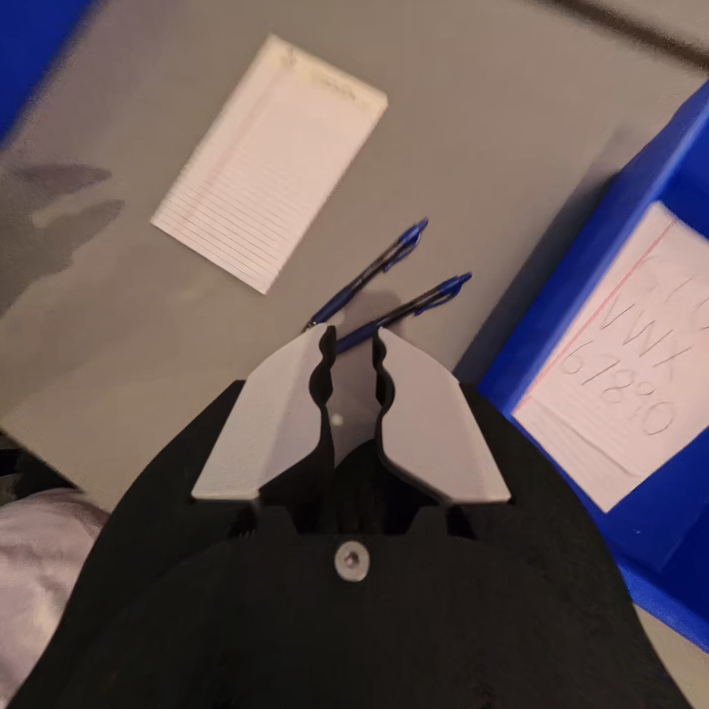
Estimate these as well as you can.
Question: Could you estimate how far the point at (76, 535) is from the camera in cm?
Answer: 31.1 centimetres

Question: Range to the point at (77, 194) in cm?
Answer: 28.3 centimetres

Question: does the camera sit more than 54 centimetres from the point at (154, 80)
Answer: nope

